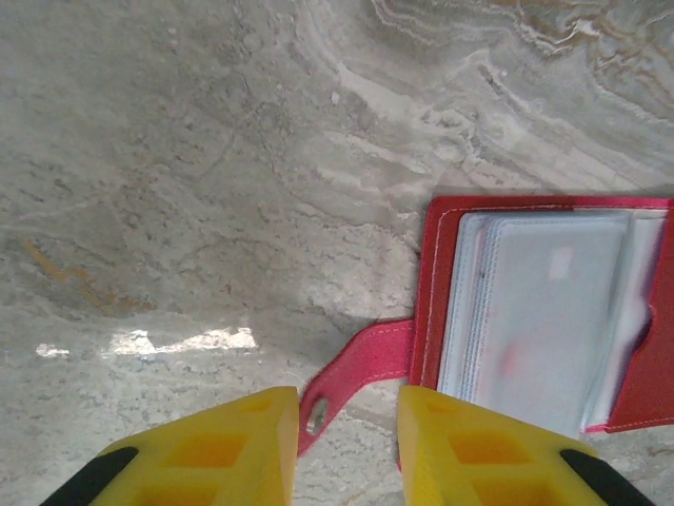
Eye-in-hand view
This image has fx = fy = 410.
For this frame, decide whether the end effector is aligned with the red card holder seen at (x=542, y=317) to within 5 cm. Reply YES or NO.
NO.

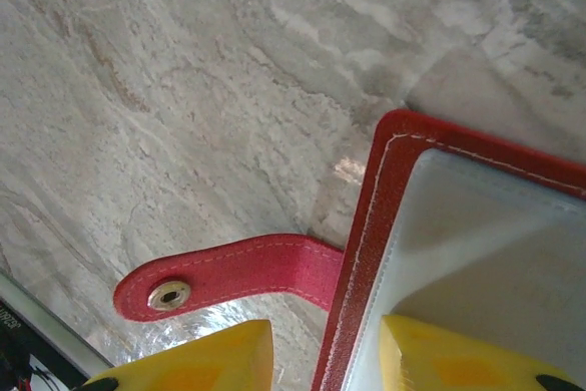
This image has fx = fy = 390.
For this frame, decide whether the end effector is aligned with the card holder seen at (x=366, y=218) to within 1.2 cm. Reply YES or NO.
NO.

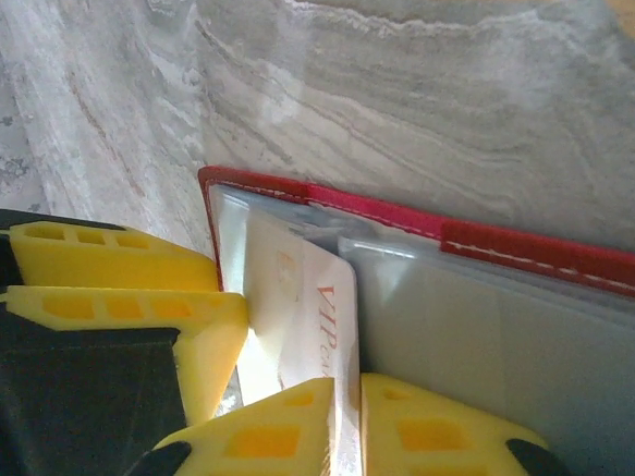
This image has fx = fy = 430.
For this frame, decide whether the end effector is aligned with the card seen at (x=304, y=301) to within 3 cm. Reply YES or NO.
YES.

